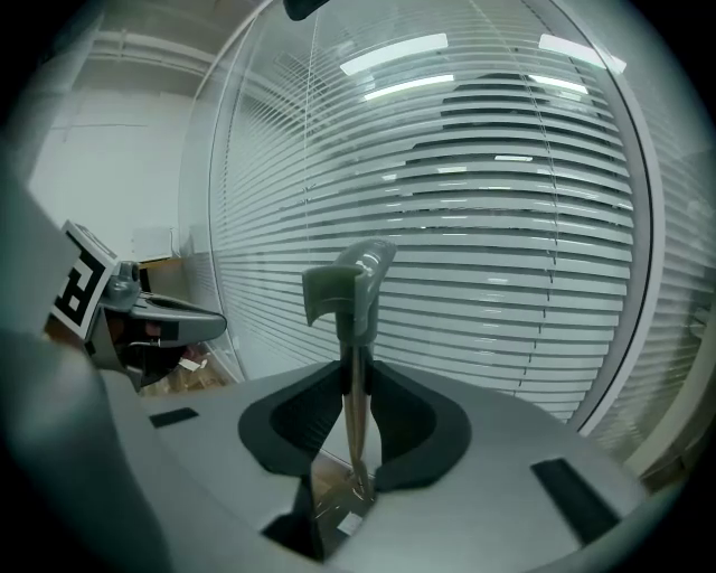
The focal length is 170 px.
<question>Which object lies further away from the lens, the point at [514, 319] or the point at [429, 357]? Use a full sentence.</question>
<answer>Of the point at [514, 319] and the point at [429, 357], the more remote from the camera is the point at [429, 357].</answer>
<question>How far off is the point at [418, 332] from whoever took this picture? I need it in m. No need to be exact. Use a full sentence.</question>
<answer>The point at [418, 332] lies at roughly 0.24 m from the camera.</answer>
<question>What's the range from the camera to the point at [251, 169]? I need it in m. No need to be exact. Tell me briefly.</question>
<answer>The depth of the point at [251, 169] is 0.35 m.</answer>
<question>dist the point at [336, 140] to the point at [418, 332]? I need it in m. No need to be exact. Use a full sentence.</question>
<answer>The Euclidean distance from the point at [336, 140] to the point at [418, 332] measures 0.33 m.</answer>
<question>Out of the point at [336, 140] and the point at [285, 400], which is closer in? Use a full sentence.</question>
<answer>Depth-wise, of the point at [336, 140] and the point at [285, 400], the nearer is the point at [285, 400].</answer>
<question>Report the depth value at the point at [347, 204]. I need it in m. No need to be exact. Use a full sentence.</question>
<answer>The estimated depth of the point at [347, 204] from the camera is 0.25 m.</answer>
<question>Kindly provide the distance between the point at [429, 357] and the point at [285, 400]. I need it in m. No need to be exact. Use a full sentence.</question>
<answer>Taking depth into account, the point at [429, 357] and the point at [285, 400] are 0.23 m apart.</answer>
